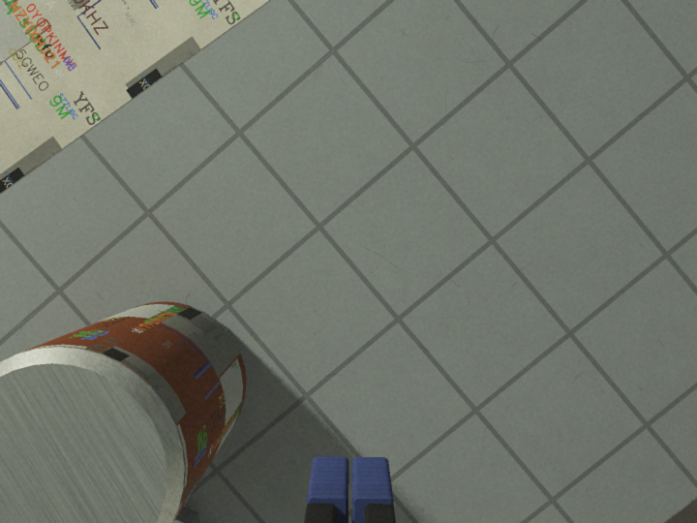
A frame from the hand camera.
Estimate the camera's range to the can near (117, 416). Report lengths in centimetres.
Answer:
roughly 18.7 cm
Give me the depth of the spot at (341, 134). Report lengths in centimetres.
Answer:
roughly 28.9 cm
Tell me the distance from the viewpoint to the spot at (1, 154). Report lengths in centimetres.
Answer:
roughly 29.3 cm
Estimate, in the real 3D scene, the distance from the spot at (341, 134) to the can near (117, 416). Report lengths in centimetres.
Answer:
roughly 15.8 cm
